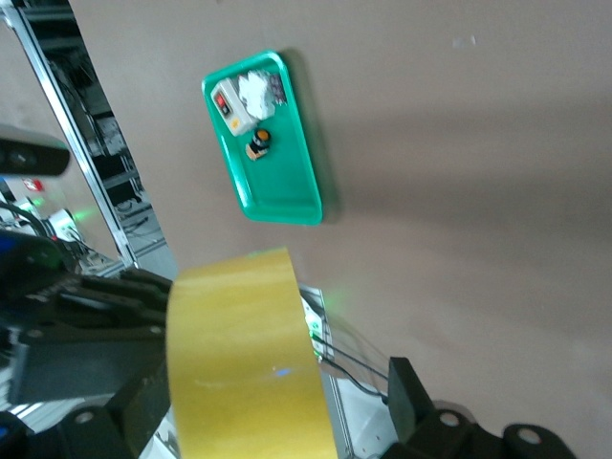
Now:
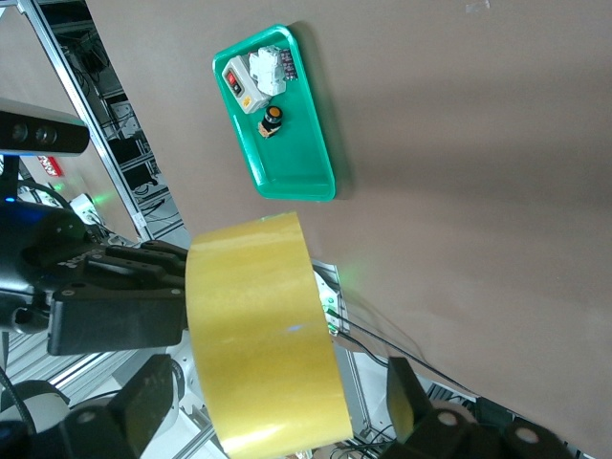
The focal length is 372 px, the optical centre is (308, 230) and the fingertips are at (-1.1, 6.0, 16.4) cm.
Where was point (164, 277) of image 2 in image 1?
[144, 313]
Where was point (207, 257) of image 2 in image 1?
[191, 297]
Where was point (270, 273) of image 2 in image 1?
[258, 316]
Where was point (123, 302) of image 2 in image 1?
[97, 344]
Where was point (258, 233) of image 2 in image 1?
[247, 271]
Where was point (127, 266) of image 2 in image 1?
[104, 300]
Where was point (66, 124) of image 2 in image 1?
[45, 148]
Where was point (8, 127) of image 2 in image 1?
out of view
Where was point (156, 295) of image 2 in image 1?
[133, 335]
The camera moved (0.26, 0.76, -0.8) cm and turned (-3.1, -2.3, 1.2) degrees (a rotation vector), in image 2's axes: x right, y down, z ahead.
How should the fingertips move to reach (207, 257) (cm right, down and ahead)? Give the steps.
In image 1: (191, 297)
Lens distortion: small
With the camera's turn undone = (191, 297) rotated by (3.1, 2.3, -1.2) degrees = (209, 278)
Disparity in y = 278 − 257 = 21 px
Pixels from centre = 278 − 230 = 48 px
Depth = (focal length × move down − pixels from centre × move ahead) ÷ disparity = (372 × 0.76 − 48 × (-0.8)) ÷ 21 = (282.72 − (-38.4)) ÷ 21 = 321.12 ÷ 21 = 15.3 cm
Right of the camera = (x − centre x) × depth ÷ focal length = (207 − 308) × 15.3 ÷ 372 = -4.2 cm
Down from the camera = (y − centre y) × depth ÷ focal length = (257 − 230) × 15.3 ÷ 372 = 1.1 cm
From the fingertips = (right, down, depth) − fingertips = (-4.2, 1.1, 15.3) − (-1.1, 6.0, 16.4) = (-3.1, -4.9, -1.1) cm
Between the fingers? no
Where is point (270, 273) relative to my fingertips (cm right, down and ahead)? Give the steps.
In image 1: (258, 316)
Lens distortion: small
With the camera's turn undone = (258, 316) rotated by (3.1, 2.3, -1.2) degrees = (275, 296)
Disparity in y = 296 − 273 = 23 px
Pixels from centre = 296 − 230 = 66 px
Depth = (focal length × move down − pixels from centre × move ahead) ÷ disparity = (372 × 0.76 − 66 × (-0.8)) ÷ 23 = (282.72 − (-52.8)) ÷ 23 = 335.52 ÷ 23 = 14.6 cm
Right of the camera = (x − centre x) × depth ÷ focal length = (270 − 308) × 14.6 ÷ 372 = -1.5 cm
Down from the camera = (y − centre y) × depth ÷ focal length = (273 − 230) × 14.6 ÷ 372 = 1.7 cm
From the fingertips = (right, down, depth) − fingertips = (-1.5, 1.7, 14.6) − (-1.1, 6.0, 16.4) = (-0.4, -4.3, -1.8) cm
Between the fingers? no
